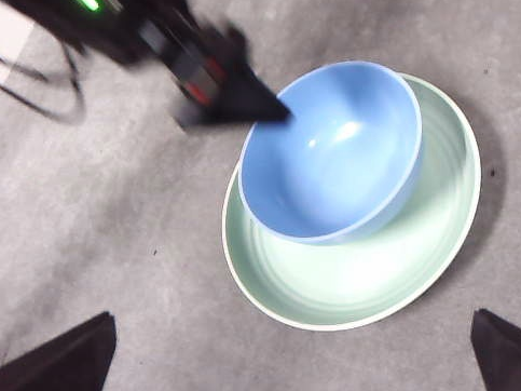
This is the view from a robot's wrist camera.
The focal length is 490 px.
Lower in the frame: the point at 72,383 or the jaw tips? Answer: the point at 72,383
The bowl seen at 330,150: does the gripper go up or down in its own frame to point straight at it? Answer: down
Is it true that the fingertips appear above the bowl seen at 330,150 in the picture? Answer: no
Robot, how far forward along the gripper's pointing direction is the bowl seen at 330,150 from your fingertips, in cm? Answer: 27.7
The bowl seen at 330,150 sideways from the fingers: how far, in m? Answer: 0.030 to the right
